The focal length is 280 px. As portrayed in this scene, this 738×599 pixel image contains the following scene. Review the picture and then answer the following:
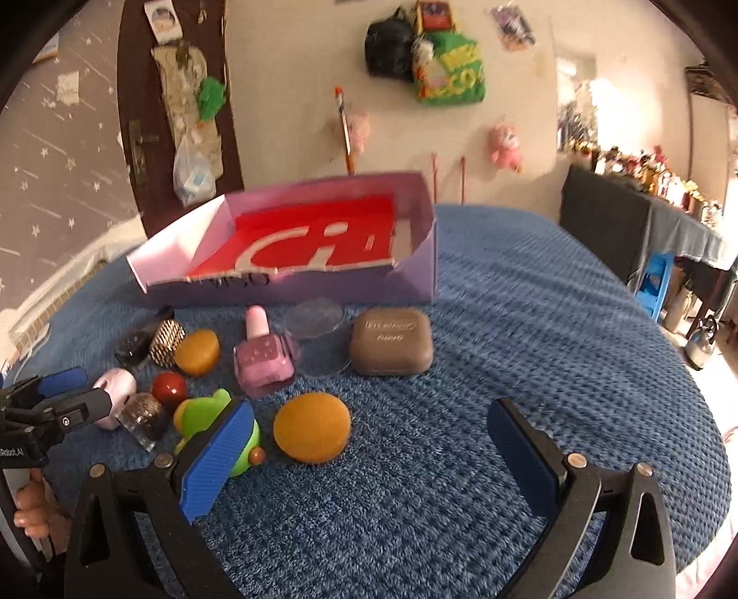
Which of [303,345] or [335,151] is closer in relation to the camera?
[303,345]

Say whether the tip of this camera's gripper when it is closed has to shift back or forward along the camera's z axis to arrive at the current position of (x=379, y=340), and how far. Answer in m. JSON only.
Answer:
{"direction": "forward", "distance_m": 0.034}

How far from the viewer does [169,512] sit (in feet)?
0.14

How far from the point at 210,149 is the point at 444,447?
1.44 m

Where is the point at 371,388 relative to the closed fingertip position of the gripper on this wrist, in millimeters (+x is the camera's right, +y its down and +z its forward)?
(0, 2, 29)

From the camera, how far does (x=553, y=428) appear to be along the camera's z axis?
119mm

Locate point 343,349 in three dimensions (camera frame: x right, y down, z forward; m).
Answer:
(-0.016, 0.018, 0.167)

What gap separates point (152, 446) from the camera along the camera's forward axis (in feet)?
0.40

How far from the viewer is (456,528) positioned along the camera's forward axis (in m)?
0.09

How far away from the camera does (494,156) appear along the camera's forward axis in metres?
1.11

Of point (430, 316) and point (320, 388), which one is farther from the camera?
point (430, 316)

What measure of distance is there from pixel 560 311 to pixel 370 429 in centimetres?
17.7

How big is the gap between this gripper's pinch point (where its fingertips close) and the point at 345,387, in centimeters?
3.4

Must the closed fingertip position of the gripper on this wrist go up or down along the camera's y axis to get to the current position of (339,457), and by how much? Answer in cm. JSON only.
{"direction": "down", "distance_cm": 3.0}

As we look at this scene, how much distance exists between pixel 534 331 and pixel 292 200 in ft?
1.19

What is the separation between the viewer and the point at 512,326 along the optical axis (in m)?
0.19

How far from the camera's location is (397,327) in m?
0.17

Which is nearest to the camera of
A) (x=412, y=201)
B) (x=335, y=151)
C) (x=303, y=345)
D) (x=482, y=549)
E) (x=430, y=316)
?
(x=482, y=549)

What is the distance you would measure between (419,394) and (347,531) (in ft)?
0.27

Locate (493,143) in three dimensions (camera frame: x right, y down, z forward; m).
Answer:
(0.605, -0.861, 1.090)

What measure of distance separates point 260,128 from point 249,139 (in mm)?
94

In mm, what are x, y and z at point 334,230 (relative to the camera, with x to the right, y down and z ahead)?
(-47, -119, 361)

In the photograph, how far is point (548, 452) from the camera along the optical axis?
0.209 ft

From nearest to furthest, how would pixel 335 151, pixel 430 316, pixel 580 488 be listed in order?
pixel 580 488, pixel 430 316, pixel 335 151

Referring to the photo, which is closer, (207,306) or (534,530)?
(534,530)

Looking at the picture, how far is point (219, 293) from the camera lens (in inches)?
8.95

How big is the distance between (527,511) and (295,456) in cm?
10.9
